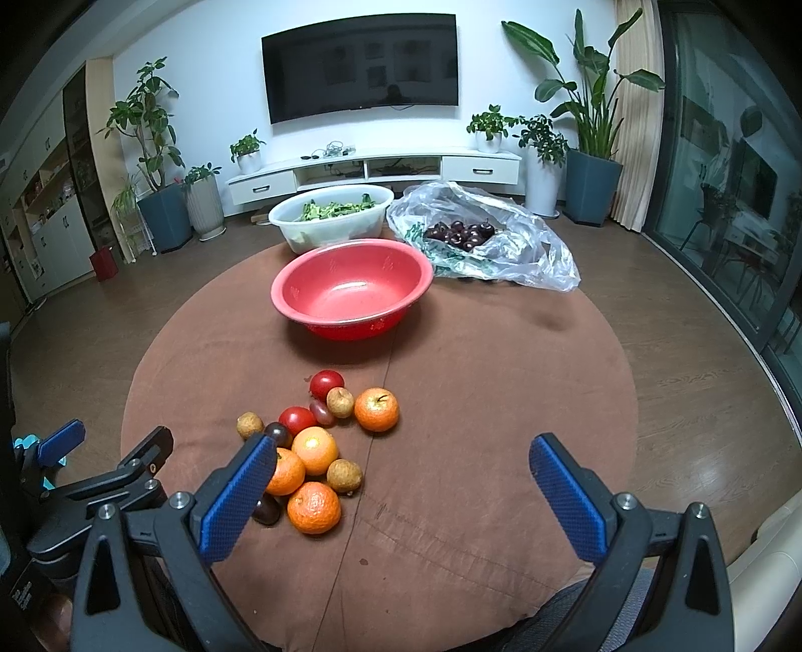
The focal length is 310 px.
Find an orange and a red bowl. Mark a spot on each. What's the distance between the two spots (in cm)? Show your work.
Orange: at (313, 508), depth ≈ 18.4 cm
Red bowl: at (349, 291), depth ≈ 42.5 cm
Difference in the image plane ≈ 19.1 cm
Depth difference = 42.5 - 18.4 = 24.1 cm
Total distance = sqrt(difference in the image plane^2 + depth difference^2) = sqrt(19.1^2 + 24.1^2) = 30.8 cm
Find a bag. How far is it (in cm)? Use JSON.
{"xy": [525, 252], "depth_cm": 38.8}
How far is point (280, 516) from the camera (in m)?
0.20
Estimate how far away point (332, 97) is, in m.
1.57
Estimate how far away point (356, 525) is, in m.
0.20
